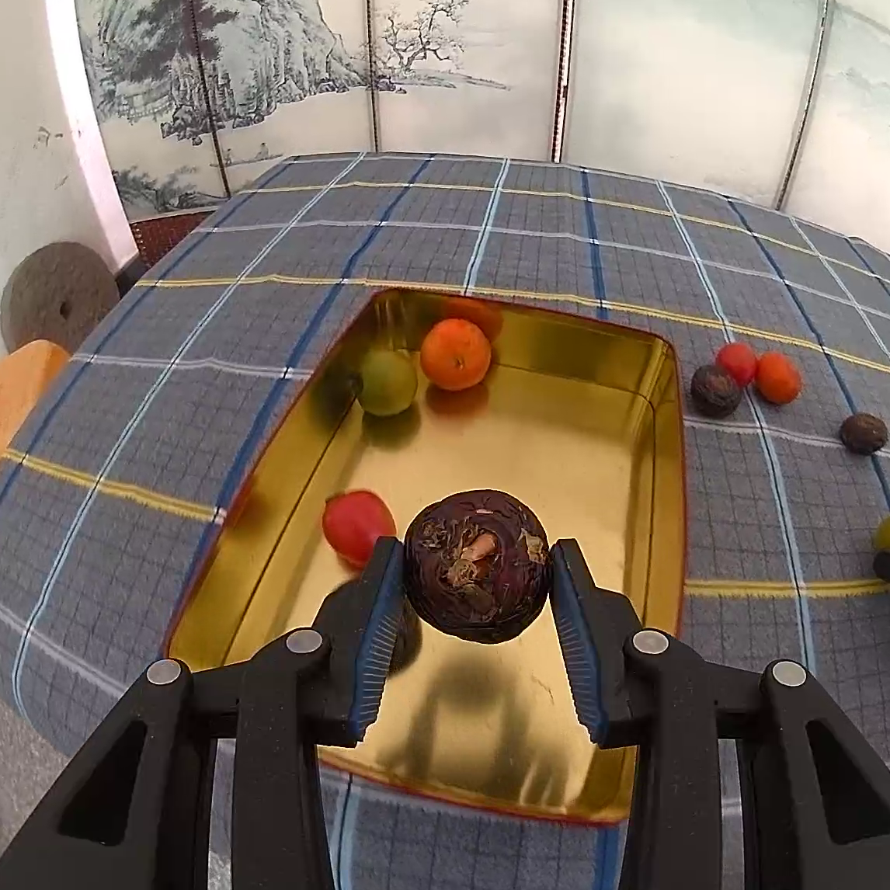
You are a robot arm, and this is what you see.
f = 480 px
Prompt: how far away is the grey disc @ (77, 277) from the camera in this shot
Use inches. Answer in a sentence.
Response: The grey disc @ (77, 277) sits 42.4 inches from the camera.

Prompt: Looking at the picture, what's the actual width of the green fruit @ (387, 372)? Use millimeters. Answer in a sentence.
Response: A grasp on the green fruit @ (387, 372) requires a jaw opening of about 30 millimeters.

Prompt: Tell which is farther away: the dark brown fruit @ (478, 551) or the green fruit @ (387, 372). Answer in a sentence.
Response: Of the pair the dark brown fruit @ (478, 551) and the green fruit @ (387, 372), the one farther out is the green fruit.

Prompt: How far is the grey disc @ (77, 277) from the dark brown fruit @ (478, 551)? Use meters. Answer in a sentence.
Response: The 3D distance between the grey disc @ (77, 277) and the dark brown fruit @ (478, 551) comes to 1.680 meters.

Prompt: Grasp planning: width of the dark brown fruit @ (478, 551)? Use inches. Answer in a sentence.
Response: The width across the dark brown fruit @ (478, 551) works out to 1.3 inches.

